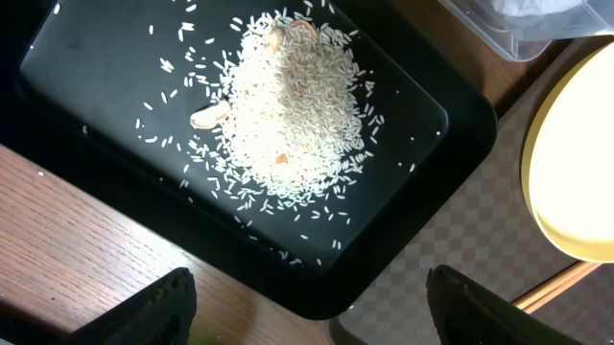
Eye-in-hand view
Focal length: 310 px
Q1. What vertical jog, in the tool frame, puts the fingertips in line with the black tray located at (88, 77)?
(A) up: 4.1 centimeters
(B) down: 4.1 centimeters
A1. A

Q2. Quick one: depth of the black tray?
(A) 11.1 centimeters
(B) 19.3 centimeters
A2. B

Q3. What direction, left or right, puts the gripper in line with the black tray?
(A) left
(B) right
A3. A

Q4. Quick check: fingertips to the yellow plate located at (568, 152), along the approach axis, how far?
(A) 15.6 centimeters
(B) 26.9 centimeters
A4. A

Q5. The yellow plate, left of the hand or right of it?
(A) left
(B) right
A5. B

